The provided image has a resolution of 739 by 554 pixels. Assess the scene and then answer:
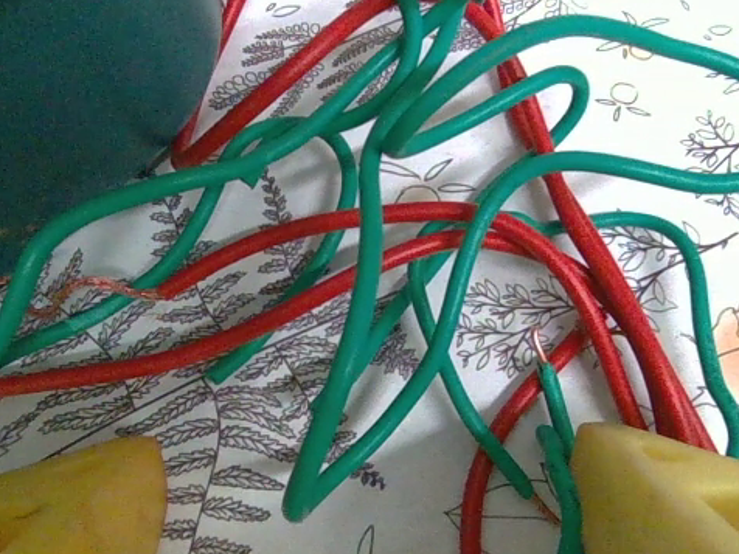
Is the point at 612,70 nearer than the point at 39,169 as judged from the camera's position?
No

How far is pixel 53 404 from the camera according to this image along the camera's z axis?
10.0 centimetres

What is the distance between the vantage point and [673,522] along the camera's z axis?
0.222 feet

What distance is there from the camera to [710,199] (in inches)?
4.67

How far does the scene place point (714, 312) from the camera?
4.37 inches

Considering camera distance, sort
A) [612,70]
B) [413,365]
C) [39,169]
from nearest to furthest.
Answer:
[39,169], [413,365], [612,70]

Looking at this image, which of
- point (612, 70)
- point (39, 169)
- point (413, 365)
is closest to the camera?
point (39, 169)

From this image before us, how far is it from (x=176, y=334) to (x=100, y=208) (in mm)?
27

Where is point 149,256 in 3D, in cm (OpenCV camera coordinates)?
(-4.0, -0.4, 10.9)

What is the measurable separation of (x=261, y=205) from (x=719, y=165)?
0.301 ft

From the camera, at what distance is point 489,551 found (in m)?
0.096

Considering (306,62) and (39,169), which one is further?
(306,62)

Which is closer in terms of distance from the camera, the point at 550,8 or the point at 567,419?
the point at 567,419

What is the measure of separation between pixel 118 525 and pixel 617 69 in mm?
125

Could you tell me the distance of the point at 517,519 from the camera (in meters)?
0.098

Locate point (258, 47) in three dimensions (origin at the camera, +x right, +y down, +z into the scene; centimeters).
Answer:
(-2.4, -4.9, 12.6)

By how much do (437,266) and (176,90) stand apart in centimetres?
5.4

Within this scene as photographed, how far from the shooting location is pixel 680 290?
11.2 centimetres

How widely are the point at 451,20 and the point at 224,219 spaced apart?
5.3 centimetres

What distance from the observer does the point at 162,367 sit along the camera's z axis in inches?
3.88

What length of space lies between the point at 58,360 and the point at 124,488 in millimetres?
33

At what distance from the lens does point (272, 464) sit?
9.9cm

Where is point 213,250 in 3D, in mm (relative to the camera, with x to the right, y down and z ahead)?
(-29, -5, 110)
